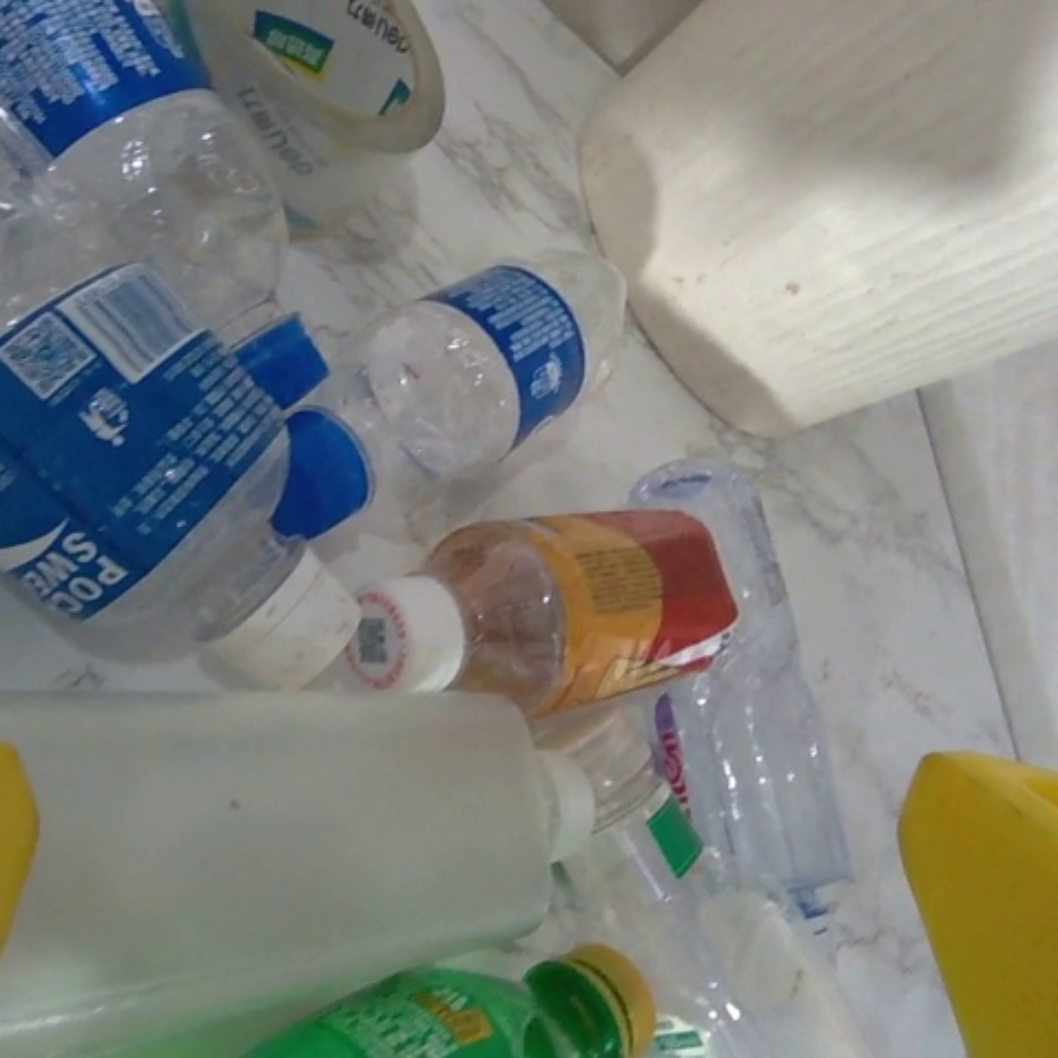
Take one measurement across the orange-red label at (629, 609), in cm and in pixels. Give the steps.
Actual span ~ 5.3 cm
Edge pixels: (622, 513), (636, 687)
Apparent span = sqrt((636 - 622)**2 + (687 - 513)**2) = 175 px
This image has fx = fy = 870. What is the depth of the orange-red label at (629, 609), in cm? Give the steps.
Distance from the camera = focal length * actual span / apparent span = 870 * 5.3 / 175 = 26.3 cm
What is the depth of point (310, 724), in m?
0.166
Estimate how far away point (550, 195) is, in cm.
41.5
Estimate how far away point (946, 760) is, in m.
0.087
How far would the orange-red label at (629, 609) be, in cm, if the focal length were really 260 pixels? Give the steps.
Distance from the camera = focal length * actual span / apparent span = 260 * 5.3 / 175 = 7.9 cm
